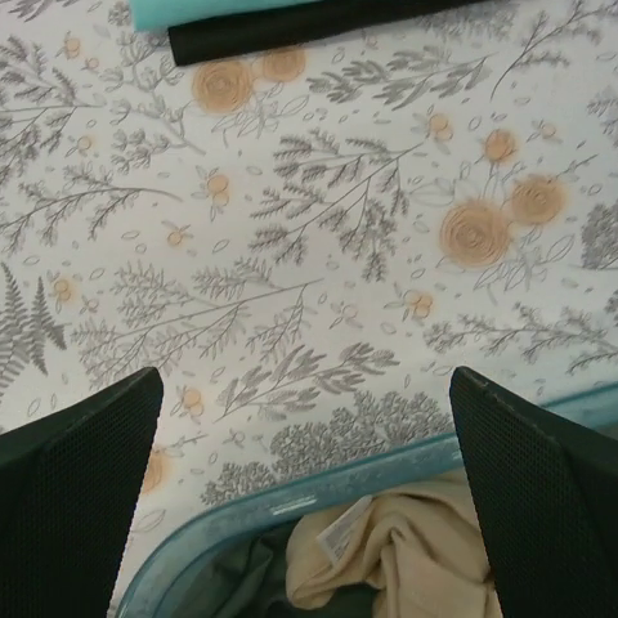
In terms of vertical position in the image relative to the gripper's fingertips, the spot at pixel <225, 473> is further down.
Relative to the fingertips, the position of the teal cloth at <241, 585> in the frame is lower.
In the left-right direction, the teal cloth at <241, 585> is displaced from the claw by 3 centimetres to the left.
